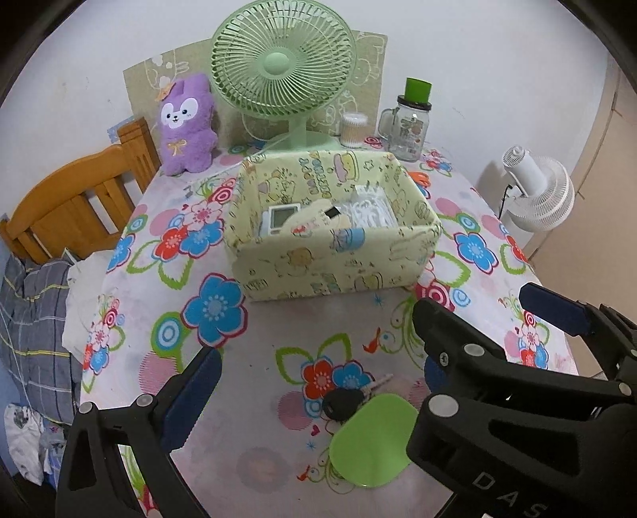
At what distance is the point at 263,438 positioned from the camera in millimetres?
185

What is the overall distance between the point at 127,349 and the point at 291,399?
21.0 centimetres

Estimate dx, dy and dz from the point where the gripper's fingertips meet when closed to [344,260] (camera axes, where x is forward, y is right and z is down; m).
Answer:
(0.085, 0.020, -0.050)

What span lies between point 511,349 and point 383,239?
0.743 ft

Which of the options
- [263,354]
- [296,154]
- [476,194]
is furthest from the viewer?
[476,194]

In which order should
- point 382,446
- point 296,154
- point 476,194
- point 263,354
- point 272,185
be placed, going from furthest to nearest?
point 476,194
point 272,185
point 296,154
point 263,354
point 382,446

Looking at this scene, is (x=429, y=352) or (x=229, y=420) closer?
(x=429, y=352)

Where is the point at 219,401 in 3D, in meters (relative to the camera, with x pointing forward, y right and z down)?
(0.202, -0.099, 0.120)

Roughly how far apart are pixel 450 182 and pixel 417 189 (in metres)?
0.277

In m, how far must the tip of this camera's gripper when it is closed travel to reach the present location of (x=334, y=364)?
0.110

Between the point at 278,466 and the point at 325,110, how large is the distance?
64.7 centimetres

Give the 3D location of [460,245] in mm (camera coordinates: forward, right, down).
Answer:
(327, 211, -50)

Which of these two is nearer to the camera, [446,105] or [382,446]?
[382,446]

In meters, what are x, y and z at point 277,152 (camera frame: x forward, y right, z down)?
(0.436, -0.088, -0.252)

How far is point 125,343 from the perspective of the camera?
22.4 centimetres

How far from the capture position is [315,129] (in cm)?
51.8

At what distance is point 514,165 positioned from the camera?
18.99 inches

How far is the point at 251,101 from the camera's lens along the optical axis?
28.1 cm

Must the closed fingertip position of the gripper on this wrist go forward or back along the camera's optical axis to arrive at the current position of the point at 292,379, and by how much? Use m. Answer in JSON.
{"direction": "forward", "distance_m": 0.089}

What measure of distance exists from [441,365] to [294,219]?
0.778 feet

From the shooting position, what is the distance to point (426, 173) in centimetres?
44.7

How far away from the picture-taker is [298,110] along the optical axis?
0.316m

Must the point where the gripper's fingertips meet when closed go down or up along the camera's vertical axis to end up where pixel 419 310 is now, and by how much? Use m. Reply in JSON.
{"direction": "up", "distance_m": 0.020}

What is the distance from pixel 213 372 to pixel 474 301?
302mm

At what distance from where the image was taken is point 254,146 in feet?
1.625

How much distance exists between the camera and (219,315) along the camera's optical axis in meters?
0.256

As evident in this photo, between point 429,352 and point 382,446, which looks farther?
point 382,446
